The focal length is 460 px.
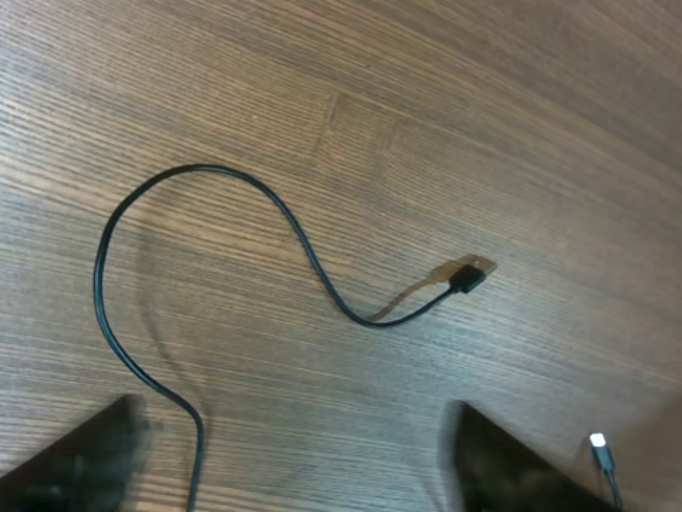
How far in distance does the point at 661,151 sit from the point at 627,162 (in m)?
0.03

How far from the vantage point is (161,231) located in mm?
218

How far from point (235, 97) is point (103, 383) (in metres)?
0.15

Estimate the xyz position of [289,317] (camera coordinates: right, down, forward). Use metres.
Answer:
(-0.029, 0.033, 0.249)

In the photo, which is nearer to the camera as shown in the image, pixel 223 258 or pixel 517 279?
pixel 223 258

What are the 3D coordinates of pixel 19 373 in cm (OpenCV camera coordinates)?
(-14.9, 5.4, 20.0)

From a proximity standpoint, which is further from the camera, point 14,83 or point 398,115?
point 398,115

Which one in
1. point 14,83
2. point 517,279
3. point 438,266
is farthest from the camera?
point 517,279

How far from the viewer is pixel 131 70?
20.4 cm

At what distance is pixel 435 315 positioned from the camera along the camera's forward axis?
28.5 centimetres

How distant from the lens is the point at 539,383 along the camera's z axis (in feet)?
1.07

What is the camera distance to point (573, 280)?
1.069 feet

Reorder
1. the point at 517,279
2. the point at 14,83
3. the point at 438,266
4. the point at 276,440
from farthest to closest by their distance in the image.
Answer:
the point at 517,279, the point at 438,266, the point at 276,440, the point at 14,83

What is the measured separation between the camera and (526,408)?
324mm

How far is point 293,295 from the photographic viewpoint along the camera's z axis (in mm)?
248

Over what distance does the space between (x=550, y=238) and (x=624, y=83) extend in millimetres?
117

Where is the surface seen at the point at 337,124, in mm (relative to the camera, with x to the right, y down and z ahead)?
(-2, -70, 247)

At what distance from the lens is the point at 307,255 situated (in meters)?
0.25

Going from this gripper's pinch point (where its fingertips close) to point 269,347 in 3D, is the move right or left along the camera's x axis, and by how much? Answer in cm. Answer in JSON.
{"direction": "left", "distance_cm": 3.0}

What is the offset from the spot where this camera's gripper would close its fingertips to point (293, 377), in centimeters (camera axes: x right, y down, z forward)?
(-1.7, 3.3, 15.9)

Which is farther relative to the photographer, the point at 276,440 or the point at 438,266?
the point at 438,266

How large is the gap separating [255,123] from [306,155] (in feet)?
0.10

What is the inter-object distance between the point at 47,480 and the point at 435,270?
0.24m

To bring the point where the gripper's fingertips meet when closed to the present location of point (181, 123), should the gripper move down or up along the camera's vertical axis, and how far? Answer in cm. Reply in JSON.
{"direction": "up", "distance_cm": 9.8}

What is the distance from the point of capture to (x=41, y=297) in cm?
20.0

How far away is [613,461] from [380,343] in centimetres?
22.8

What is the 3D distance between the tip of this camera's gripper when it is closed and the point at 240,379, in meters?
0.16
